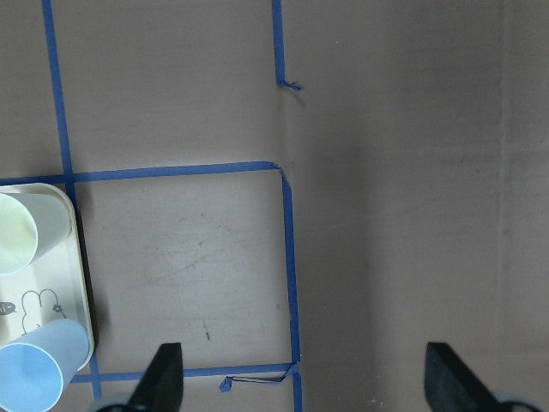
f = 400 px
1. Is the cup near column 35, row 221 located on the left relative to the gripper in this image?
Yep
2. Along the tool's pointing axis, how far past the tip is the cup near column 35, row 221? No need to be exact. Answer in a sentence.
The forward offset of the cup near column 35, row 221 from the gripper's fingertips along the gripper's axis is 21cm.
